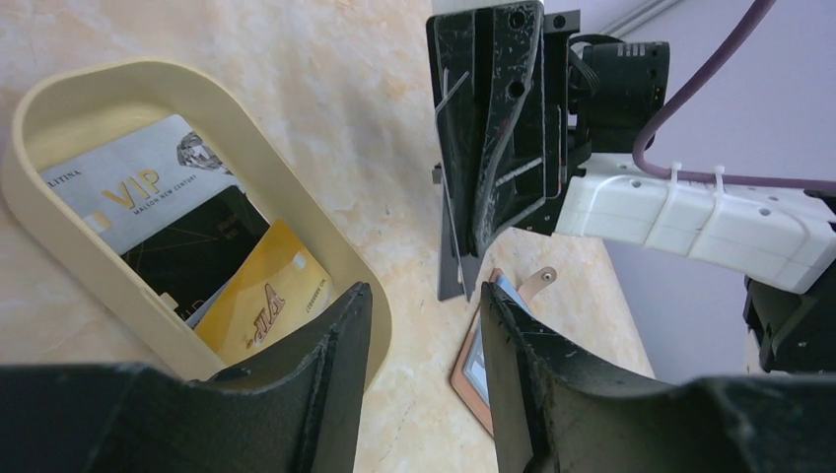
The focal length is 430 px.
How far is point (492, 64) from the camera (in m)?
0.21
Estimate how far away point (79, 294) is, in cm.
17.6
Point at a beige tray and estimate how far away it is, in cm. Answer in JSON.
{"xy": [128, 77], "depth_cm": 19.0}
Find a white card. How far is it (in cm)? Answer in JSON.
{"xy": [128, 192], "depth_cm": 19.5}
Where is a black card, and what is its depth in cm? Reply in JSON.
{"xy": [187, 246], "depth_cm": 20.5}
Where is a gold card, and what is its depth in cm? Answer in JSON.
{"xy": [261, 305], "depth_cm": 21.6}
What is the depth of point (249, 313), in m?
0.21
